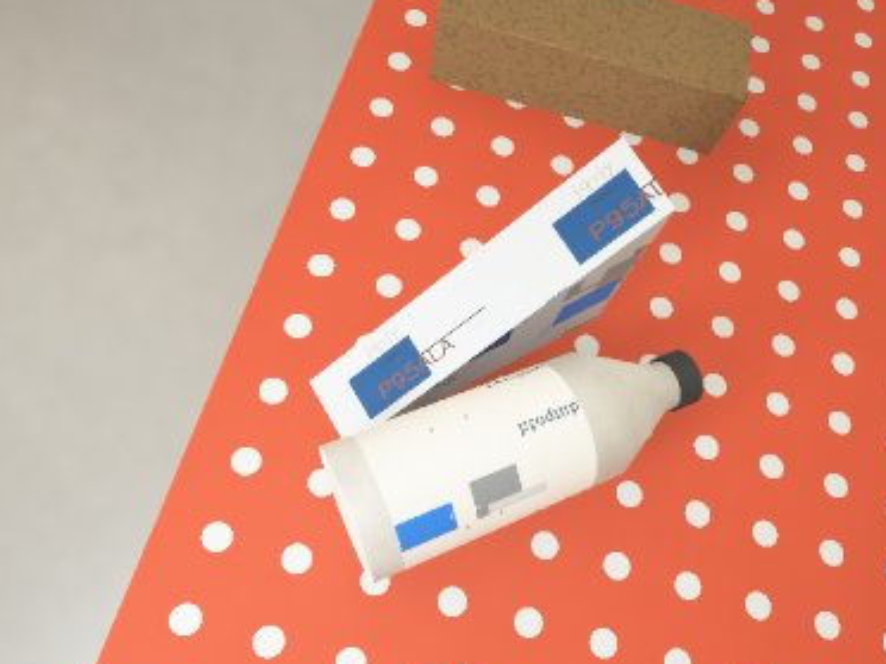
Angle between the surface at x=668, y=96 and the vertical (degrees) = 0°
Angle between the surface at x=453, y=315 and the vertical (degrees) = 56°
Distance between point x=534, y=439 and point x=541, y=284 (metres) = 0.08m
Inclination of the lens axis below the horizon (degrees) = 64°
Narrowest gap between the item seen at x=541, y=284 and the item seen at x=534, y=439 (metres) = 0.01m
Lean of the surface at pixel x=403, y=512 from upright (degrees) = 65°
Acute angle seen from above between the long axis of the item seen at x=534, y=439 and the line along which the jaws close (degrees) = 25°
